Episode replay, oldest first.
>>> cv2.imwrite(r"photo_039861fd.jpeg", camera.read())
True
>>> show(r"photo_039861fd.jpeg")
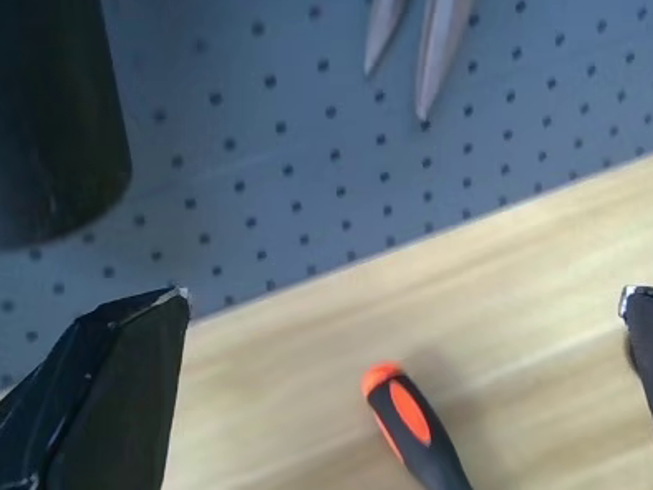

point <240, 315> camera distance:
364 mm.
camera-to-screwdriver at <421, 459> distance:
282 mm.
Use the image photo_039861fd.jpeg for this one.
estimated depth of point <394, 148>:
359 mm.
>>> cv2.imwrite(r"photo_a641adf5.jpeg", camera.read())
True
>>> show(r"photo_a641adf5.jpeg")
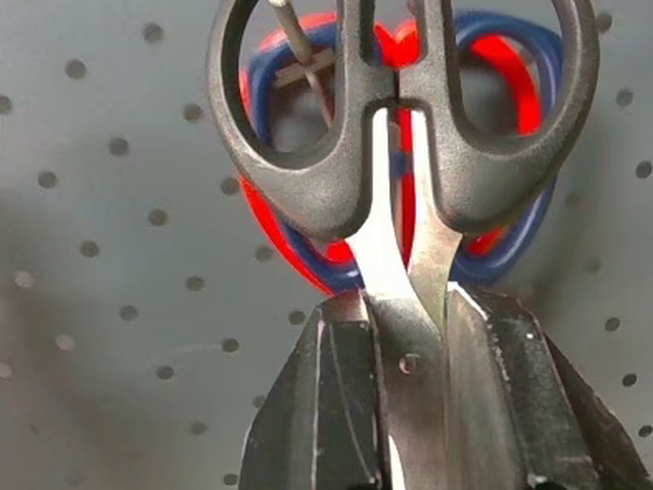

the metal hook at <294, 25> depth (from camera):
149 mm.
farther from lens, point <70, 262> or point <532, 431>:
Point <70, 262>.
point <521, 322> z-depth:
84 mm.
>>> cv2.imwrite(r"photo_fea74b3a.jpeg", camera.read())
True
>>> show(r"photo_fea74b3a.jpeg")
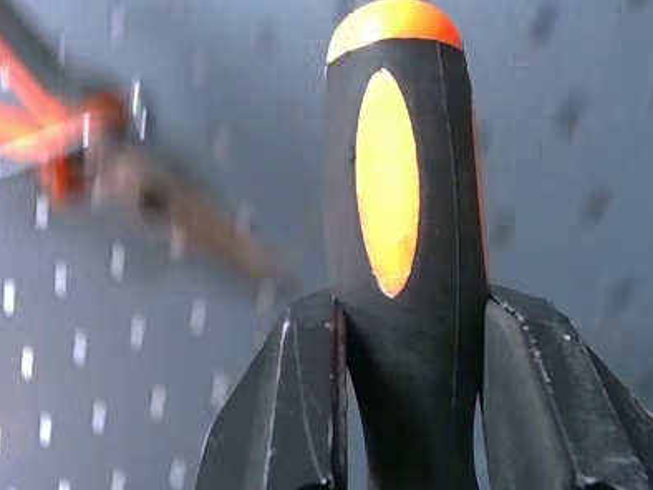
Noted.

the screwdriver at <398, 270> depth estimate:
90 mm.
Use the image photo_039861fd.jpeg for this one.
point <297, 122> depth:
323 mm.
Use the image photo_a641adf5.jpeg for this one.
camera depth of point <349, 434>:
66 mm.
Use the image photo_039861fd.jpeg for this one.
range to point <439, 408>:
317 mm.
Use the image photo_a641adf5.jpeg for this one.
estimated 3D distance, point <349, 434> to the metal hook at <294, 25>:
108 mm.
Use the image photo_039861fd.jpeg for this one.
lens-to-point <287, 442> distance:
316 mm.
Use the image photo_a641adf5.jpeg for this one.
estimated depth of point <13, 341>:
223 mm.
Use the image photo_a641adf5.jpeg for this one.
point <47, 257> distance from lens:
213 mm.
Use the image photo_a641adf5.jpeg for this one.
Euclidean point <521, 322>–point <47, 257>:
173 mm.
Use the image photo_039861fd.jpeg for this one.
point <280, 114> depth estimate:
317 mm.
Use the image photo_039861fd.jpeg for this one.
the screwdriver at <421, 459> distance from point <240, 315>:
133 mm.
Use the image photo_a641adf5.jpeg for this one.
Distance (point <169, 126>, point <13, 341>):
92 mm.
